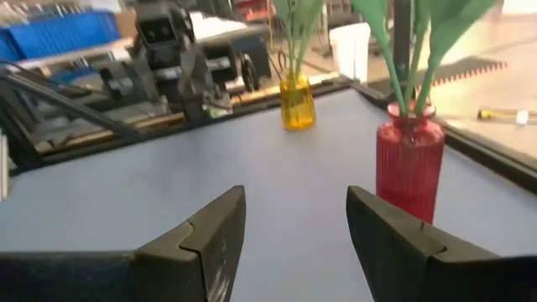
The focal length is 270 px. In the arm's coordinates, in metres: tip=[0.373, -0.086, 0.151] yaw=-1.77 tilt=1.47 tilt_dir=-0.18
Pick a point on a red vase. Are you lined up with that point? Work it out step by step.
Red vase: at (411, 137)
Where the gripper would land if lowered straight down: below the picture
Offset right in the picture ≈ 0.092 m
Offset up in the picture ≈ 0.103 m
Picture right, in the arm's axes = (cos(yaw), sin(yaw)) = (cos(-1.77), sin(-1.77)) = (-0.198, -0.980)
Picture up, in the arm's axes = (-sin(yaw), cos(yaw)) = (0.980, -0.198)
Move = offset right × picture right + offset up × picture up = 0.092 × (-0.198, -0.980) + 0.103 × (0.980, -0.198) = (0.083, -0.111) m
Goal = tip + move = (0.373, -0.086) + (0.083, -0.111) = (0.456, -0.197) m
Length of the move = √(0.083² + (-0.111)²) = 0.139 m
Lined up (within 0.02 m)? 0.139 ≥ 0.02, so no
